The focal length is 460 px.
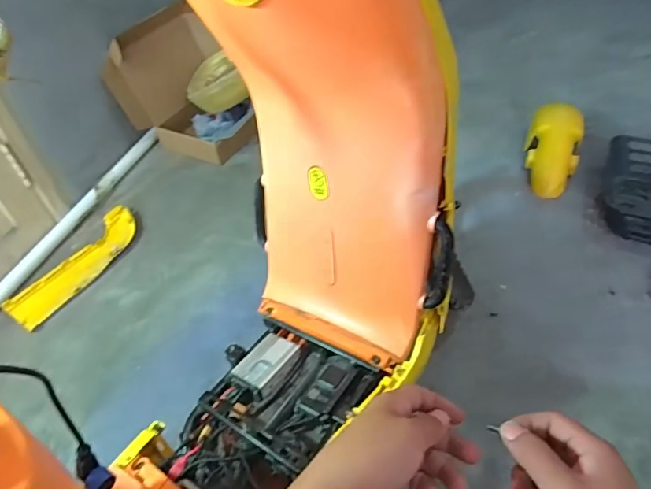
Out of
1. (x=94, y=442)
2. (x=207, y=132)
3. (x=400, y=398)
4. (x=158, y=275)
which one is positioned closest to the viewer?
(x=400, y=398)

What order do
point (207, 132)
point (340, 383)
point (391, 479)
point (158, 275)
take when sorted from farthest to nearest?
point (207, 132) > point (158, 275) > point (340, 383) > point (391, 479)

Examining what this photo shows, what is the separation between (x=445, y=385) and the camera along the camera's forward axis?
879 mm

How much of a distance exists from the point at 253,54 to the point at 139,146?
108.4 centimetres

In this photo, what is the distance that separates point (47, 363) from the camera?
99.6 centimetres

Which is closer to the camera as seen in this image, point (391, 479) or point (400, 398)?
point (391, 479)

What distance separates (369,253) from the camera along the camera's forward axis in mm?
670

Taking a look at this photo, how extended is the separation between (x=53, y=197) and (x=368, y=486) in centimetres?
121.9

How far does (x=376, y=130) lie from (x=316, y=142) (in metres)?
0.087

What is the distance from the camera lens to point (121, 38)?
130.6cm

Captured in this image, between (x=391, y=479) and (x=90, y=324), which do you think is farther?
(x=90, y=324)

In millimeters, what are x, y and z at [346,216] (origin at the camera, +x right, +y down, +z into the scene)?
(30, -41, 658)

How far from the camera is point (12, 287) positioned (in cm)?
110.9

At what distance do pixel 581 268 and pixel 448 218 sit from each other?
68.2cm

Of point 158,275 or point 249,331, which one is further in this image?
point 158,275

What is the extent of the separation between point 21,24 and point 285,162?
96.2 centimetres

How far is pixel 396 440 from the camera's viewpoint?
0.329m

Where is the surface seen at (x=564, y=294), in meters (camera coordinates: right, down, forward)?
(0.539, 0.113, 1.055)

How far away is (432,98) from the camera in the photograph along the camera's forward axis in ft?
1.753

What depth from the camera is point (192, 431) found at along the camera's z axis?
67.6 centimetres

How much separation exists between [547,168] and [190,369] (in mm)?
1045

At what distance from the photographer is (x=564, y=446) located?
1.172ft

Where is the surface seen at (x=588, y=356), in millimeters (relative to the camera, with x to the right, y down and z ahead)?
(519, 220, 929)
